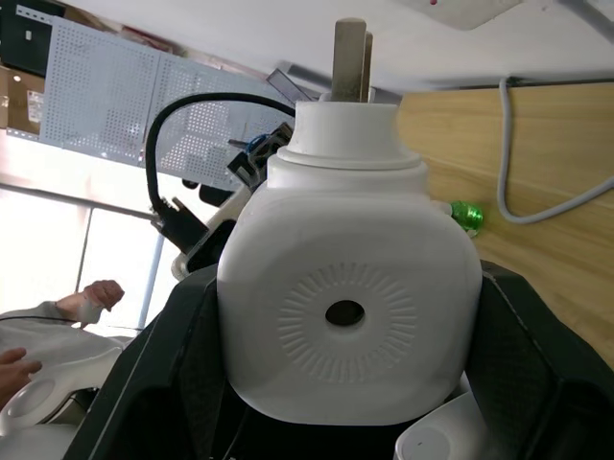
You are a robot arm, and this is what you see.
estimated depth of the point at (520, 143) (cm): 41.2
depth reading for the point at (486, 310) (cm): 8.0
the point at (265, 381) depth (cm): 8.5
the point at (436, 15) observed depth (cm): 23.5
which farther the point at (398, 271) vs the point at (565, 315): point at (565, 315)
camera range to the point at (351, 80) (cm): 8.4
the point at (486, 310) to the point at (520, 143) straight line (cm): 40.3
